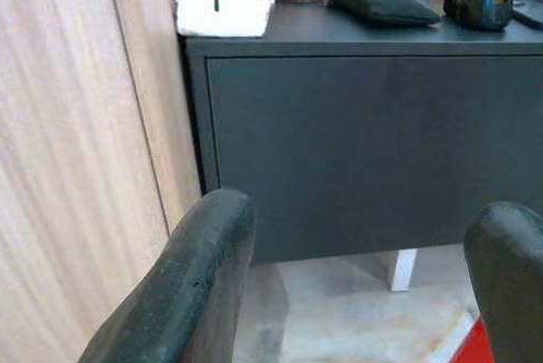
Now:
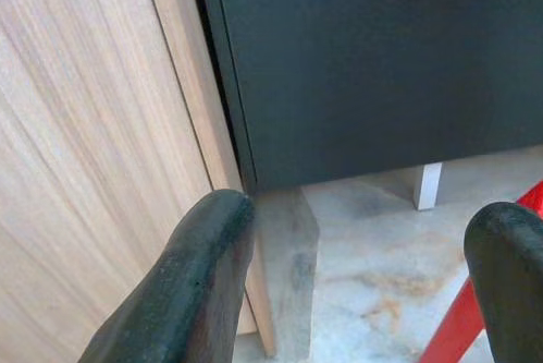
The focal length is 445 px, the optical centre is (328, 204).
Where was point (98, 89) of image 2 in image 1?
[66, 165]
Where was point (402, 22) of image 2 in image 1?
[384, 114]
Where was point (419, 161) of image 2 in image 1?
[395, 245]
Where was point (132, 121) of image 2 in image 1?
[98, 198]
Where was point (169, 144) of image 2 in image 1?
[135, 222]
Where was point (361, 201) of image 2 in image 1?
[335, 277]
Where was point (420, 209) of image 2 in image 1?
[393, 291]
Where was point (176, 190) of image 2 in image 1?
[138, 271]
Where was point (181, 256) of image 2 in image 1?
on the gripper
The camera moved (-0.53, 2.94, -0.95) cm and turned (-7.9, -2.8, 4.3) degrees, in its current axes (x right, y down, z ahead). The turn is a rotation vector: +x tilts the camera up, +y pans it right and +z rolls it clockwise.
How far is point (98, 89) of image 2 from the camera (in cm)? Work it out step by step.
In image 1: (66, 165)
Lens distortion: small
With the camera's turn undone = (66, 165) rotated by (7.9, 2.8, -4.3) degrees = (86, 123)
Shift in y = 123 - 89 = 34 px
Pixels from centre = 123 - 204 = -81 px
Depth = (focal length * move down - pixels from centre * move ahead) / shift = (445 * 2.94 - (-81) * (-0.95)) / 34 = (1308.3 - 76.95) / 34 = 1231.35 / 34 = 36.2 cm
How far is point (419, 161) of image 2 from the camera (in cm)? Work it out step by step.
In image 1: (395, 245)
Lens distortion: small
With the camera's turn undone = (395, 245) rotated by (7.9, 2.8, -4.3) degrees = (418, 178)
Shift in y = 178 - 161 = 17 px
Pixels from centre = 178 - 204 = -26 px
Depth = (focal length * move down - pixels from centre * move ahead) / shift = (445 * 2.94 - (-26) * (-0.95)) / 17 = (1308.3 - 24.7) / 17 = 1283.6 / 17 = 75.5 cm
